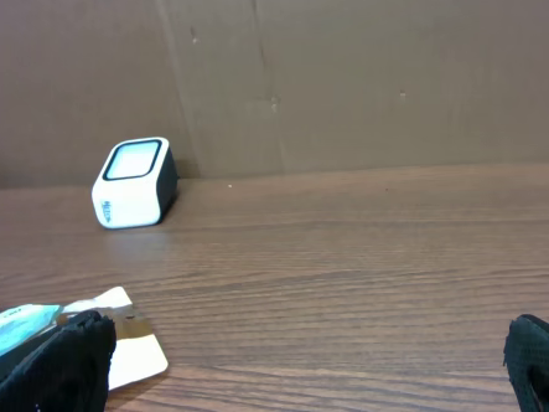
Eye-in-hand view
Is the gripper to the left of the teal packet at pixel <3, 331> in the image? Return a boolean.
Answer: false
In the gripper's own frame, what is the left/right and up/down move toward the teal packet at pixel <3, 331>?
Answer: left 0.251 m, down 0.165 m
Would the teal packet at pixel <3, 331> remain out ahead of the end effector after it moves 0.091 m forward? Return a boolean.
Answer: true
